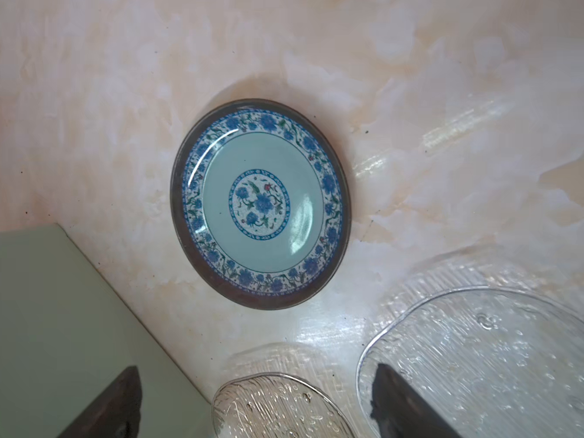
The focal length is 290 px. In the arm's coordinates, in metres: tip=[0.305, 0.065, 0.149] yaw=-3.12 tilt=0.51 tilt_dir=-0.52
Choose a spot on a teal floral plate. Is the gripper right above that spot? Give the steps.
Teal floral plate: pixel (258, 184)
Where the gripper would land: (332, 259)
Gap right in the image ≈ -0.063 m
Gap up in the image ≈ 0.045 m
Image right, in the arm's axes = (cos(yaw), sin(yaw)) = (cos(-3.12), sin(-3.12)) = (-1.000, -0.022)
Image up, in the arm's axes = (-sin(yaw), cos(yaw)) = (0.022, -1.000)
Move = gap right × image right + gap up × image up = -0.063 × (-1.000, -0.022) + 0.045 × (0.022, -1.000) = (0.064, -0.044) m
New position = tip + move = (0.305, 0.065) + (0.064, -0.044) = (0.369, 0.021) m
Distance to move = √(0.064² + (-0.044)²) = 0.078 m
Lined up (within 0.02 m)? 0.078 ≥ 0.02, so no
